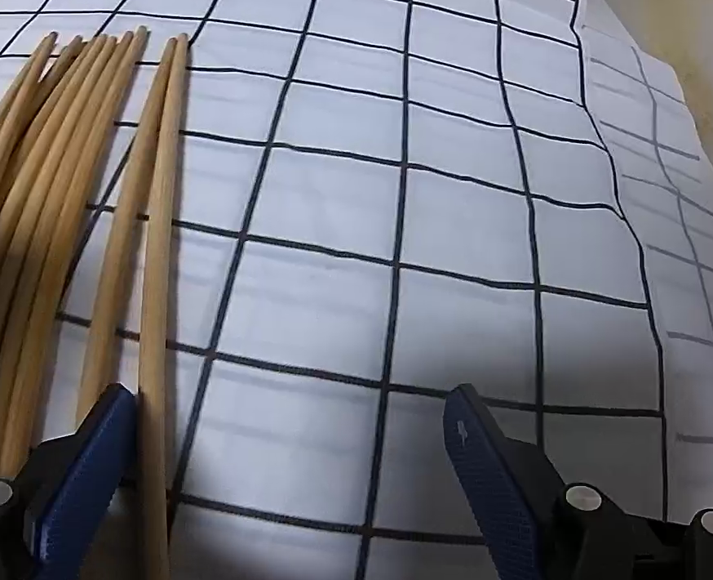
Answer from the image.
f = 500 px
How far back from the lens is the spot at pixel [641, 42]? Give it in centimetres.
29.0 centimetres
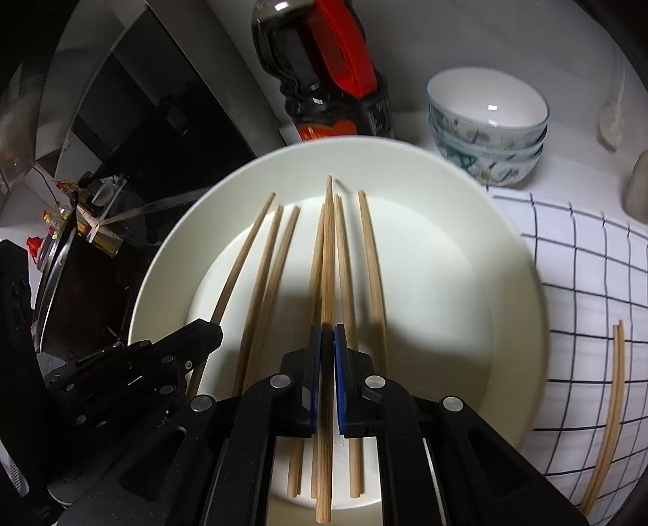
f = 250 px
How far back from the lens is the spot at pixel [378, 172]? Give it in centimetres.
18.2 centimetres
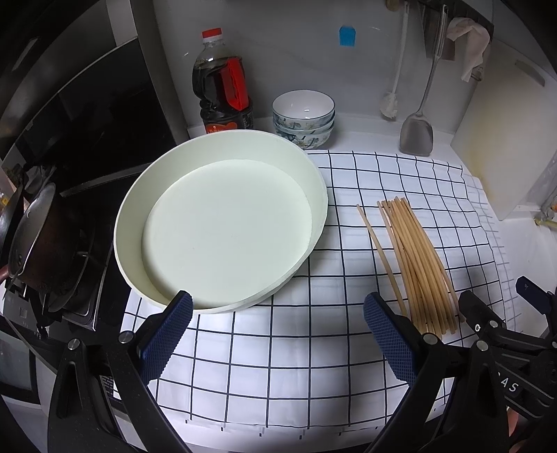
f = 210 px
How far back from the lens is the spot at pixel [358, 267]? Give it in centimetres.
27.6 centimetres
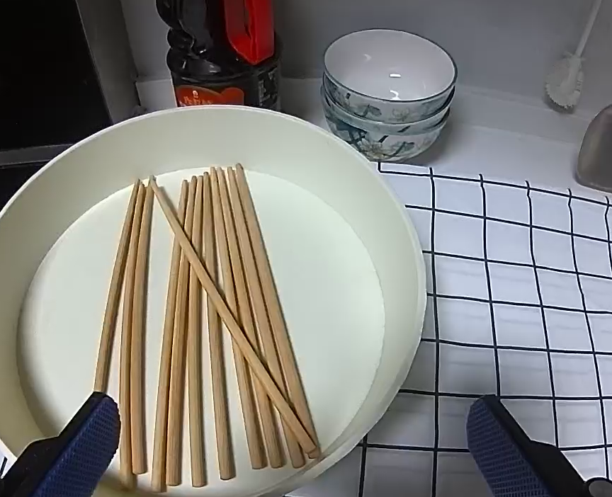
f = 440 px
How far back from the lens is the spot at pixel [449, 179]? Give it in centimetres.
36.8 centimetres
